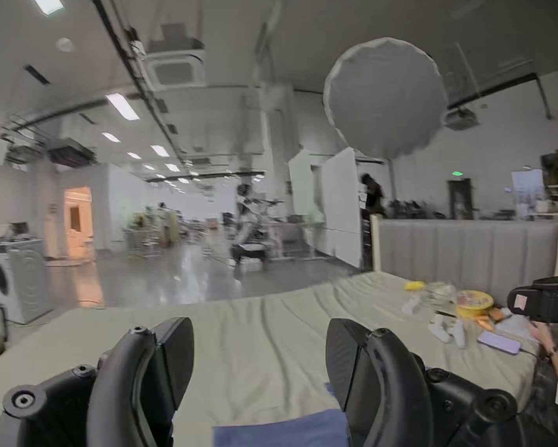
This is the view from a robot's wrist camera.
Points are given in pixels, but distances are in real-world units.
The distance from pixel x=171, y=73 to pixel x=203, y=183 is 4.8m.
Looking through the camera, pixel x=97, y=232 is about 5.2m away.
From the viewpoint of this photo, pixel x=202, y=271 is 3.8m away.
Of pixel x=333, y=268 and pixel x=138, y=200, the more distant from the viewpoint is pixel x=138, y=200.
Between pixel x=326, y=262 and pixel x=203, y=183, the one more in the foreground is pixel x=326, y=262.
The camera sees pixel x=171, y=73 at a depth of 2.7m.
